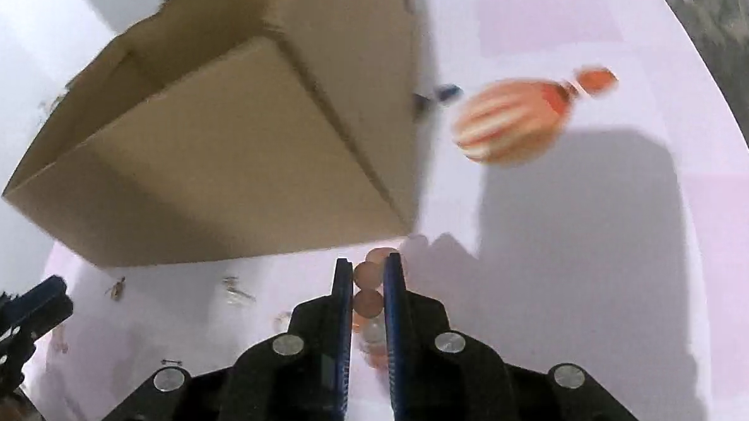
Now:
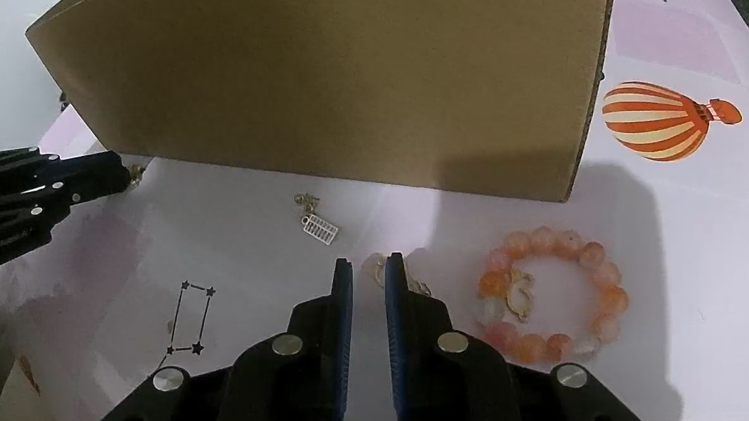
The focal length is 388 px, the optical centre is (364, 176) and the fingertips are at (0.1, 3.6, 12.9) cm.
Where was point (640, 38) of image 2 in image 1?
[508, 29]
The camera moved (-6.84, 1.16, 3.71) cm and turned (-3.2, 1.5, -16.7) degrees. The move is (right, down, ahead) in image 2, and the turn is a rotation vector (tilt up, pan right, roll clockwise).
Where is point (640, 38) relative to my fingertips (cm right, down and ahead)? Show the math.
Match in image 1: (508, 29)
Lens distortion: too large to triangulate
Depth ~ 20.0 cm
Right of the camera ~ 18.7 cm
Down from the camera ~ -9.3 cm
Offset = (right, down, depth) - fingertips = (18.7, -9.3, 20.0) - (0.1, 3.6, 12.9) = (18.6, -12.9, 7.1) cm
Between the fingers? no
